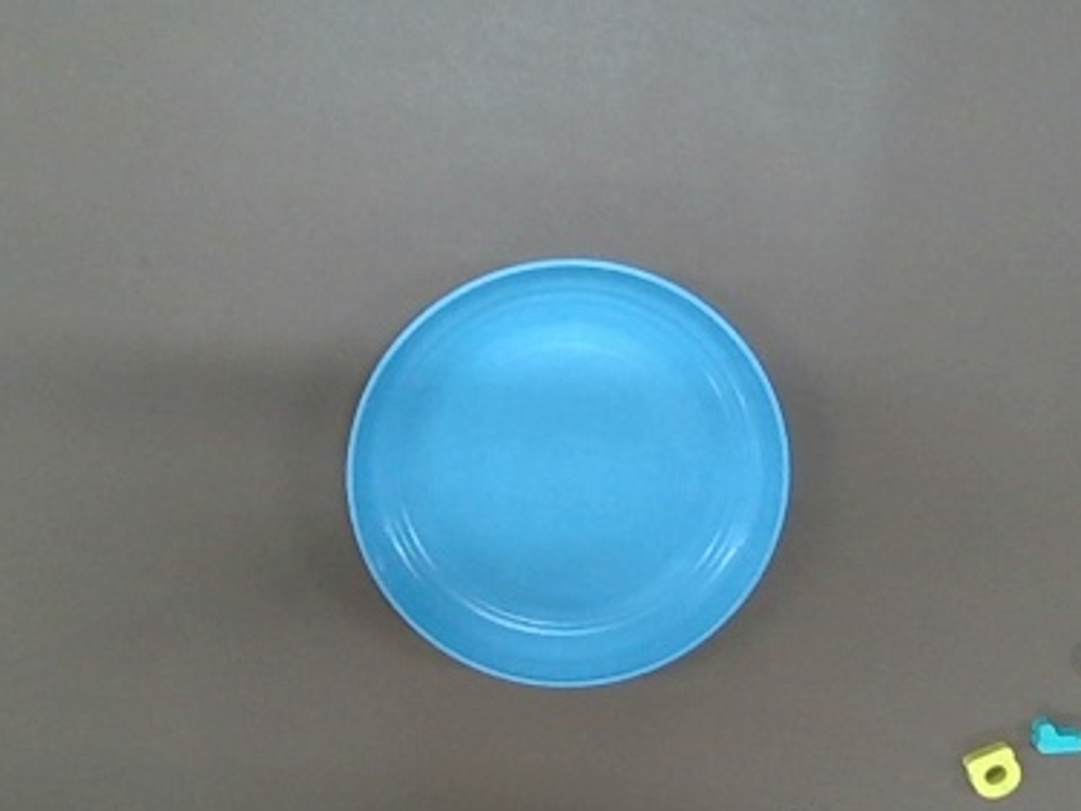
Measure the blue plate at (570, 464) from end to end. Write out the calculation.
Physical size ≈ 19.7 cm
Endpoints: (349, 473), (789, 473)
Apparent size = 789 - 349 = 440 px
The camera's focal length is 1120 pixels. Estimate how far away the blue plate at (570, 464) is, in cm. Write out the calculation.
Depth = focal length × physical size / apparent size = 1120 × 19.7 / 440 = 50.1 cm
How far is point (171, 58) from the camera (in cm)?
48.0
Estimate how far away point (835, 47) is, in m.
0.48
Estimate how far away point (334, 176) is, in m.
0.49
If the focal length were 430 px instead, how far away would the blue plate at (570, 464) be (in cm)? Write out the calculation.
Depth = focal length × physical size / apparent size = 430 × 19.7 / 440 = 19.3 cm
